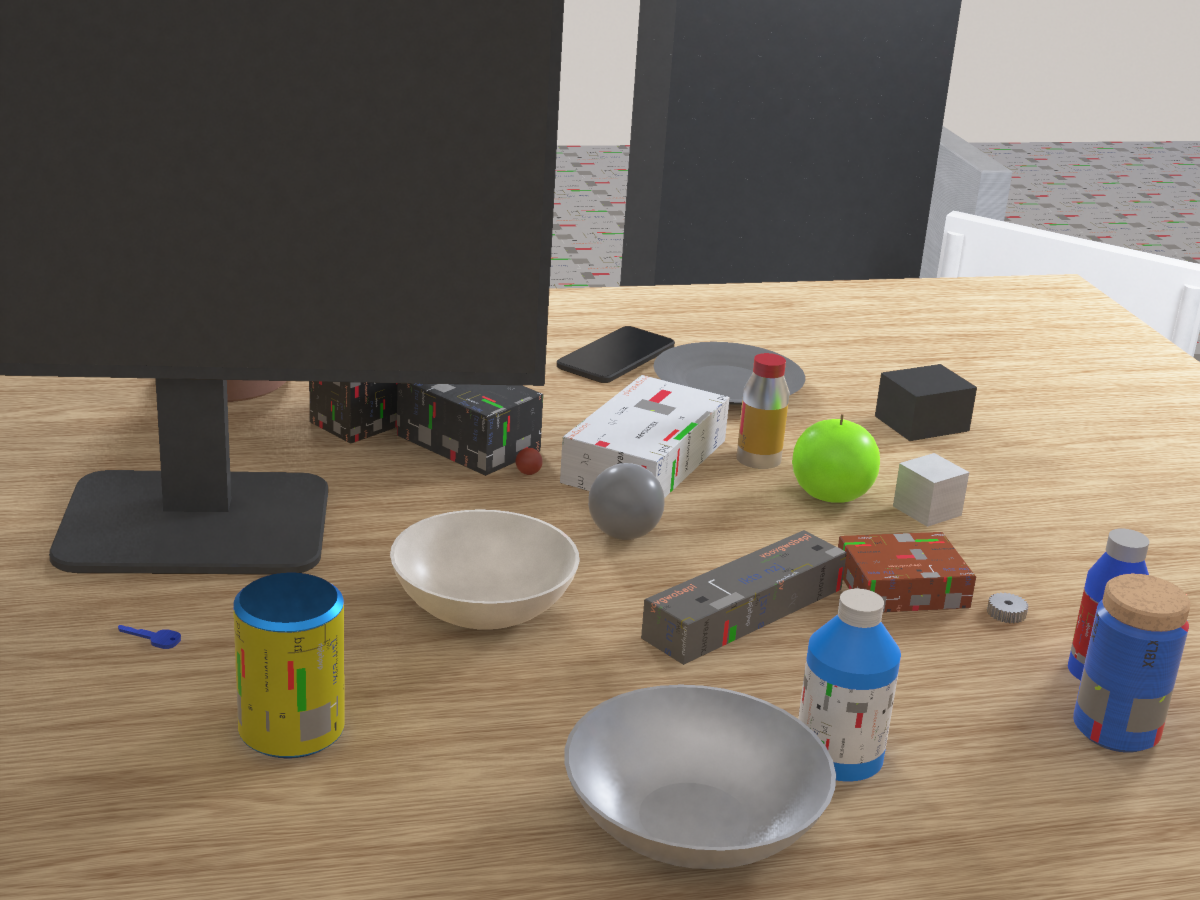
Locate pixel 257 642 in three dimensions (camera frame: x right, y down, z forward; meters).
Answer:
(-0.228, 0.128, 1.122)

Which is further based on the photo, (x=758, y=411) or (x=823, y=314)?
(x=823, y=314)

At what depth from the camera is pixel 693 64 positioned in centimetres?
265.9

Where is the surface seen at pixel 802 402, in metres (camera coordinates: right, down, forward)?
(0.212, -0.050, 1.764)

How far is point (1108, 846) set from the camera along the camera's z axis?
1133 millimetres

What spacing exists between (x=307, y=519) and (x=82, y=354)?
233 millimetres

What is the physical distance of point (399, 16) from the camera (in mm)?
1272

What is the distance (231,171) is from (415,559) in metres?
0.340

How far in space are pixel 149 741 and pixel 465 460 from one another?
0.487 metres

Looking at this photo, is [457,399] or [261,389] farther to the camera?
[261,389]

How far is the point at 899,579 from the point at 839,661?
9.84 inches

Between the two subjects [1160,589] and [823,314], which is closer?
[1160,589]

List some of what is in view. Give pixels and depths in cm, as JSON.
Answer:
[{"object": "box", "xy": [471, 422], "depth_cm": 155.6}, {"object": "cube", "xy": [930, 489], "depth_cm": 151.7}]

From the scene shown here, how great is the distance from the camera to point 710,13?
2.629m

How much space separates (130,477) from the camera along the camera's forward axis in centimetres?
150.0

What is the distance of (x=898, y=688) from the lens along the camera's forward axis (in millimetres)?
1289

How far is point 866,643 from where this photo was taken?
1.144 m

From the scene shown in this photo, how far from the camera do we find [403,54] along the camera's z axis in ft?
4.214
